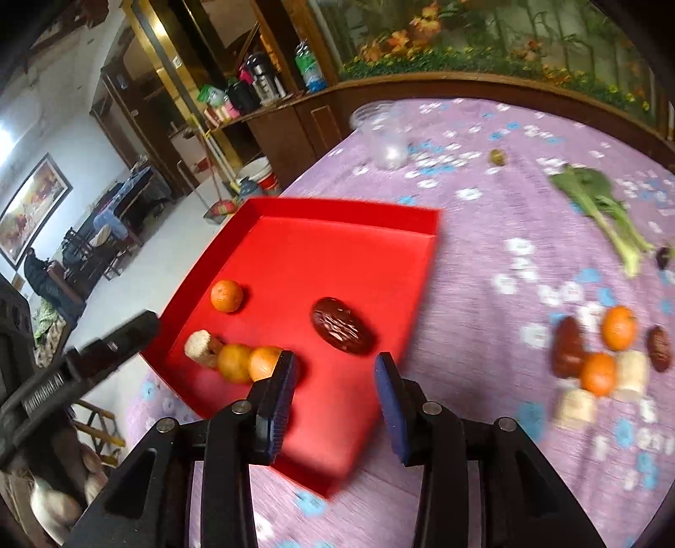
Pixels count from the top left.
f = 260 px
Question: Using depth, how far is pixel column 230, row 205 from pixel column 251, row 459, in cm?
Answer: Straight line: 229.5 cm.

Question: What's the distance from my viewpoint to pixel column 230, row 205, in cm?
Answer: Depth: 203.5 cm.

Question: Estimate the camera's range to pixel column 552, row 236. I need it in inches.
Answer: The camera is 7.3 in from pixel column 552, row 236.

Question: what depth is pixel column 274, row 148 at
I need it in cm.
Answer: I'd estimate 146.9 cm.

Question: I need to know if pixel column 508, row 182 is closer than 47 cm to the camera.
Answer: yes

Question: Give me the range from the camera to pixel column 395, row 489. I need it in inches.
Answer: Around 5.0 in.

